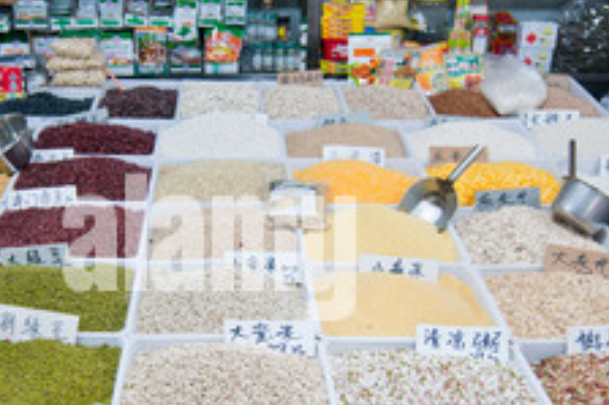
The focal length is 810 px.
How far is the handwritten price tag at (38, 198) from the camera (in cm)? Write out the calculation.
Edges: (6, 202), (78, 197)
True size ≈ 23.6 cm
Size in the image = √((78 - 6)² + (202 - 197)²) = 72 px
Depth = focal length · true size / size in the image = 810 · 23.6 / 72 = 265.5 cm
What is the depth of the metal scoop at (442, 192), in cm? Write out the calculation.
Edges: (480, 145), (436, 229)
True size ≈ 30.5 cm
Size in the image = √((480 - 436)² + (229 - 145)²) = 95 px
Depth = focal length · true size / size in the image = 810 · 30.5 / 95 = 260.1 cm
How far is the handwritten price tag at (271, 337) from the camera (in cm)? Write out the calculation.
Edges: (225, 326), (319, 341)
True size ≈ 23.6 cm
Size in the image = √((319 - 225)² + (341 - 326)²) = 95 px
Depth = focal length · true size / size in the image = 810 · 23.6 / 95 = 201.2 cm
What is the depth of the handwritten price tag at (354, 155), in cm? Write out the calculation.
Edges: (322, 151), (386, 157)
True size ≈ 23.7 cm
Size in the image = √((386 - 322)² + (157 - 151)²) = 64 px
Depth = focal length · true size / size in the image = 810 · 23.7 / 64 = 300.0 cm
